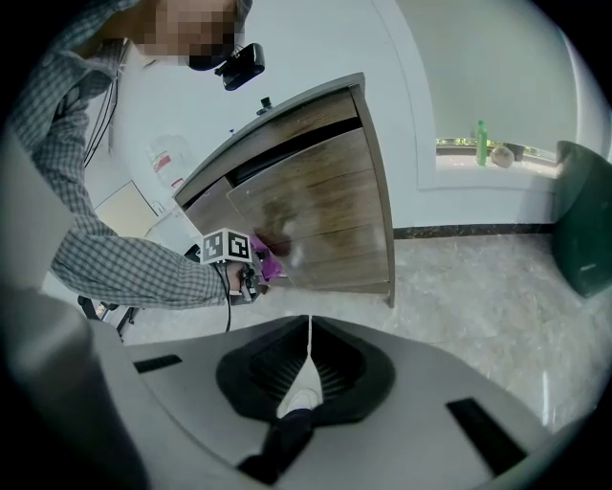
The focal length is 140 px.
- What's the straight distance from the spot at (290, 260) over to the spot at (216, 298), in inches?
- 12 in
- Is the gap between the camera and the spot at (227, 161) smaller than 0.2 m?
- No
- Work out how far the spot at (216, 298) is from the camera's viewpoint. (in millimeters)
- 234 mm
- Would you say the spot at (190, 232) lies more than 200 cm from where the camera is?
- No
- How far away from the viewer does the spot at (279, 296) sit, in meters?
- 0.87 m
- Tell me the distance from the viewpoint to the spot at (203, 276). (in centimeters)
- 22 cm
